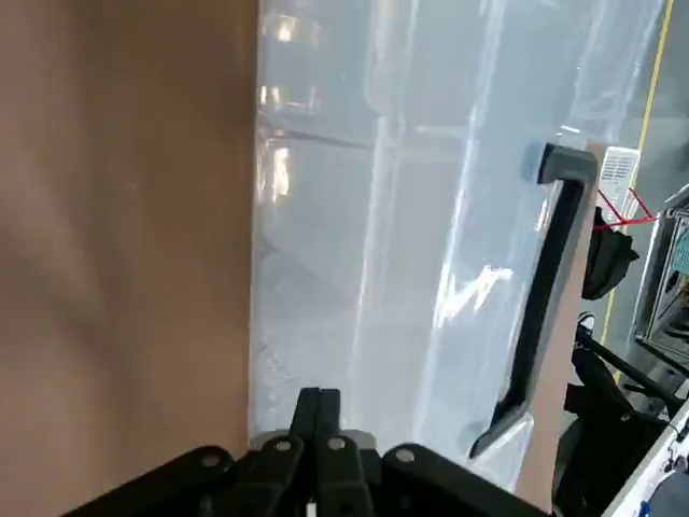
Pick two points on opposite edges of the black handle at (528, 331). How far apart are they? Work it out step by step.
Physical size: about 15.3 cm
Edge pixels: (505, 430), (573, 150)
Size in pixels = sqrt((573 - 505)^2 + (430 - 150)^2) = 288 px
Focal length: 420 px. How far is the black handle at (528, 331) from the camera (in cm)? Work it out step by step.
Depth = focal length * physical size / size in pixels = 420 * 15.3 / 288 = 22.3 cm
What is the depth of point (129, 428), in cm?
20.7
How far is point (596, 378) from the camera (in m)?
1.872
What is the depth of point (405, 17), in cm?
21.6
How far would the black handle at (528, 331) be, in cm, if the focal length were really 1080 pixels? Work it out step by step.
Depth = focal length * physical size / size in pixels = 1080 * 15.3 / 288 = 57.4 cm
